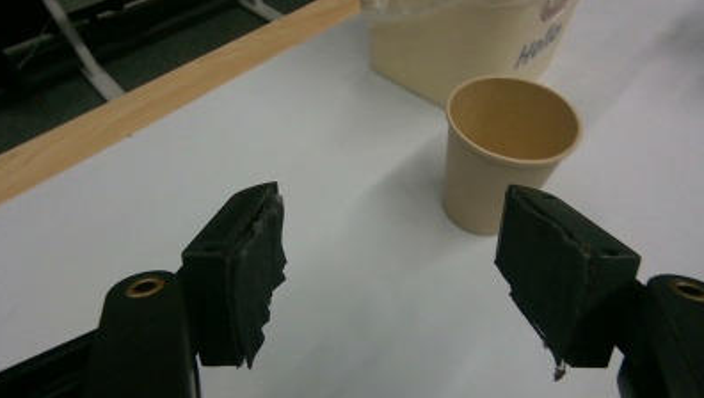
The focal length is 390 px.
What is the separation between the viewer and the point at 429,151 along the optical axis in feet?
1.024

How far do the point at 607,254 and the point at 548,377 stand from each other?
0.170m

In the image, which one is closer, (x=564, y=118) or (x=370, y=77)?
(x=564, y=118)

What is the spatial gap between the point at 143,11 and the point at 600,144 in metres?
2.255

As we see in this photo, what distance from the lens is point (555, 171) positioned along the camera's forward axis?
0.293 meters

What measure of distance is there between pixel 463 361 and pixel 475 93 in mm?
159

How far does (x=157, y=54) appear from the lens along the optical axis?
170.1 centimetres

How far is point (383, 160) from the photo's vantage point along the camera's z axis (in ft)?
1.009

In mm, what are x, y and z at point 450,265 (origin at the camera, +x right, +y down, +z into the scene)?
(63, 43, 247)

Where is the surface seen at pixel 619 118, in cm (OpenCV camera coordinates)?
(23.2, -7.0, 32.9)

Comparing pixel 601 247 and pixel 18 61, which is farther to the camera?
pixel 18 61

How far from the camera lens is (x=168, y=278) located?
7.0 centimetres

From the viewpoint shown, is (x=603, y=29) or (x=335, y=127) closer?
(x=335, y=127)

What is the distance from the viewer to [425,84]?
1.122ft

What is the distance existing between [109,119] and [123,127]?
0.024 m

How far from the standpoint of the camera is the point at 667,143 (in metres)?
0.309

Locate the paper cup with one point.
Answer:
(511, 150)

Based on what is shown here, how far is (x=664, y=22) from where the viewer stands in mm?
429
